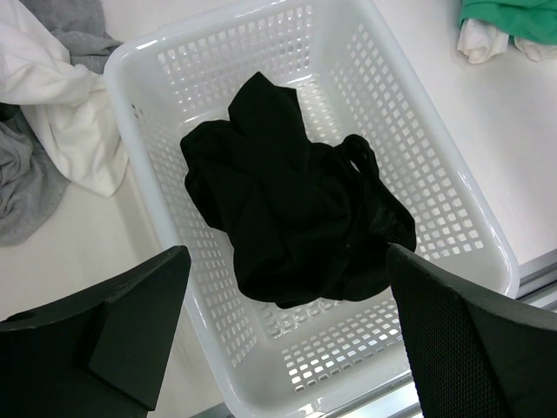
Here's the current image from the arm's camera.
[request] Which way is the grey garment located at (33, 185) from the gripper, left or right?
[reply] I'm going with left.
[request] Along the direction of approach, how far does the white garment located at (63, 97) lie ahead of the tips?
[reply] Around 19.1 cm forward.
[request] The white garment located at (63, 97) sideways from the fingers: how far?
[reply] About 20.3 cm left, I think.
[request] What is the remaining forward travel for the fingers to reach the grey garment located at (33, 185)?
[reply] The grey garment located at (33, 185): 15.9 cm.
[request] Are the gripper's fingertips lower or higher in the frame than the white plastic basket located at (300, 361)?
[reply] In the frame, the gripper's fingertips appear higher than the white plastic basket located at (300, 361).
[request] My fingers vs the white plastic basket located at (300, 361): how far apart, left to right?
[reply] Looks like 1.5 cm right.
